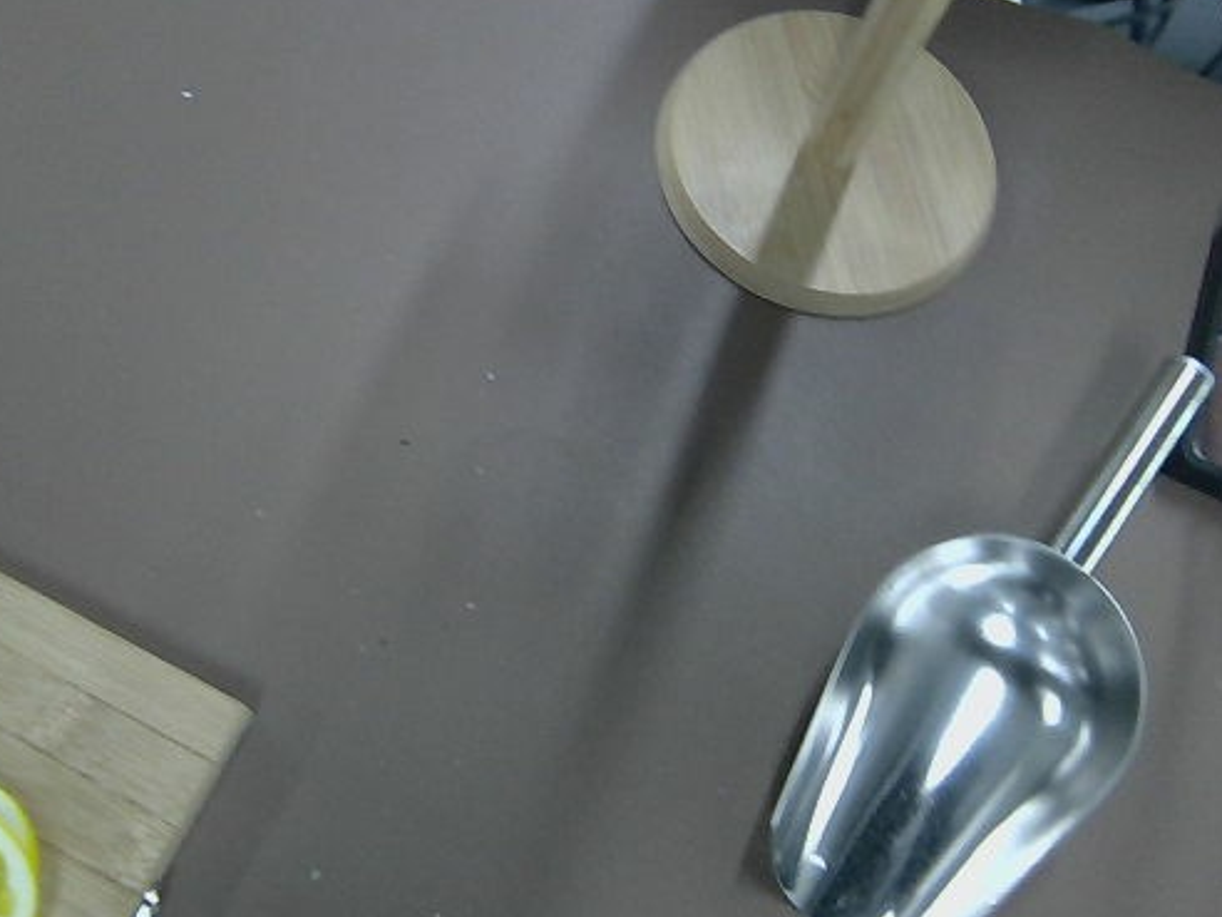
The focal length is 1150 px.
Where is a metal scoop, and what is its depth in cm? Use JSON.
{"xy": [957, 764], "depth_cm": 39.0}
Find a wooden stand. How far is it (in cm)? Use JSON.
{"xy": [825, 167], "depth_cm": 49.2}
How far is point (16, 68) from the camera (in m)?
0.49
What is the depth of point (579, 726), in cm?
40.9
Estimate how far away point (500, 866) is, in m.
0.39
